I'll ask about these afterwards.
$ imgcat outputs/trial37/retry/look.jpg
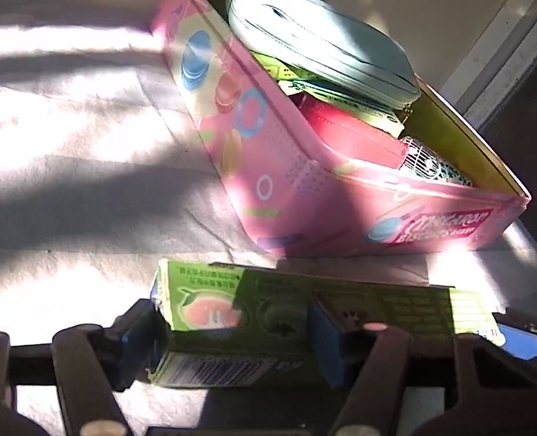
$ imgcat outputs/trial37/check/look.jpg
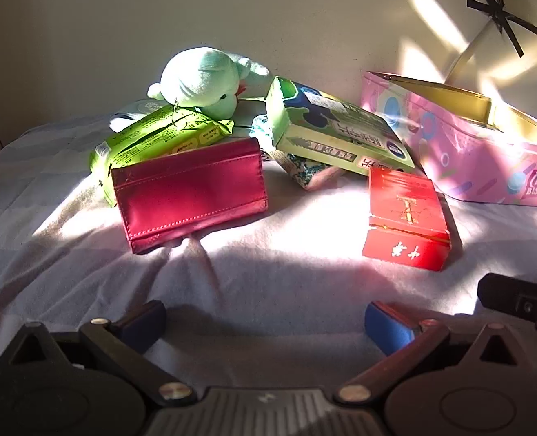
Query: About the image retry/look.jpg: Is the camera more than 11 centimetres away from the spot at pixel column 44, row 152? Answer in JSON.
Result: {"answer": true}
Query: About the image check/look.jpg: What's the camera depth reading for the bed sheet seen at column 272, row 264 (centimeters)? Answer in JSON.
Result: {"answer_cm": 17.6}
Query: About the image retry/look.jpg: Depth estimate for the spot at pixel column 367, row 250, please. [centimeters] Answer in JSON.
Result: {"answer_cm": 27.4}
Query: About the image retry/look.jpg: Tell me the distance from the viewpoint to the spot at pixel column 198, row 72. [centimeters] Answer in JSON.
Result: {"answer_cm": 29.2}
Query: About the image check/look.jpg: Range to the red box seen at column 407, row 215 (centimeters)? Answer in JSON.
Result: {"answer_cm": 17.9}
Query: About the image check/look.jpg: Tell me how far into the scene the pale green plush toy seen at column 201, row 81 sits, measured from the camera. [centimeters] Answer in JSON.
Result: {"answer_cm": 22.8}
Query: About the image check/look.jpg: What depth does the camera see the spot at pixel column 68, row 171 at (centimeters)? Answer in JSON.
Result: {"answer_cm": 27.5}
